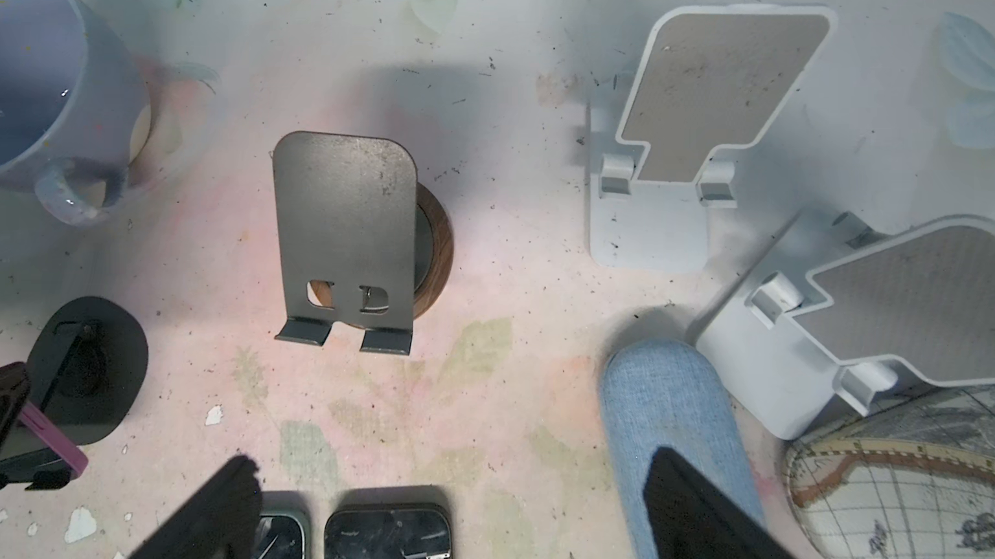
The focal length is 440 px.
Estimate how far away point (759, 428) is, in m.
0.24
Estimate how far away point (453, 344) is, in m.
0.27
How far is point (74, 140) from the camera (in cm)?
24.0
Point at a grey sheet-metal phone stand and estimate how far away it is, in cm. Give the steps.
Location: (346, 180)
Endpoints: (341, 321), (345, 136)
Size in the image = √((345 − 341)² + (321 − 136)²) = 185 px
Actual size ≈ 9.2 cm
Depth = focal length × actual size ÷ size in the image = 440 × 9.2 ÷ 185 = 21.9 cm
